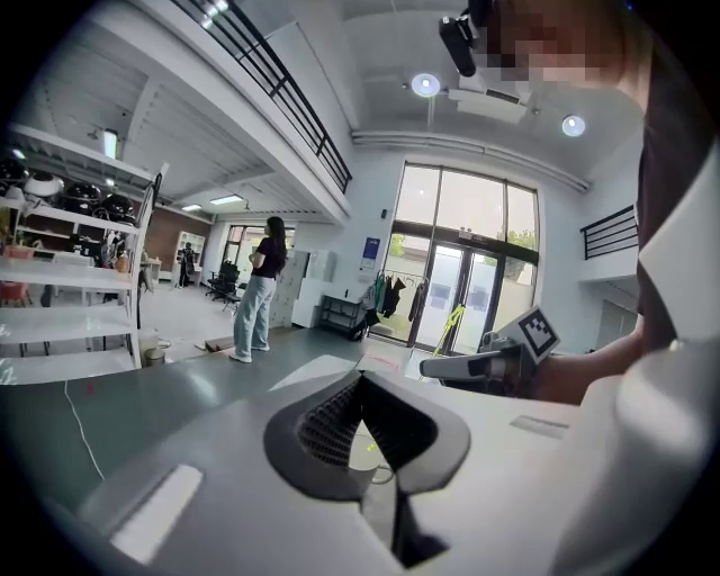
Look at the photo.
Who's farther from the camera here, pixel 367,152 or pixel 228,367?
A) pixel 228,367
B) pixel 367,152
Answer: B
So how far away from us is pixel 304,212 in this picture?
A) 2.4 m
B) 4.1 m
Answer: B
Using depth, how far is pixel 228,367 from pixel 428,186?
A) 5.0 m
B) 8.8 m
C) 15.5 m
Answer: A
How much is the distance from pixel 309,151 to pixel 449,286?
A) 1.4 m
B) 2.2 m
C) 3.6 m
Answer: C
Pixel 334,259 — depth?
A) 6.7 m
B) 1.2 m
C) 3.7 m
D) 2.1 m
Answer: C
At what distance from the camera does pixel 309,151 appear?
A) 1.0 m
B) 2.0 m
C) 7.4 m
D) 3.8 m
Answer: B
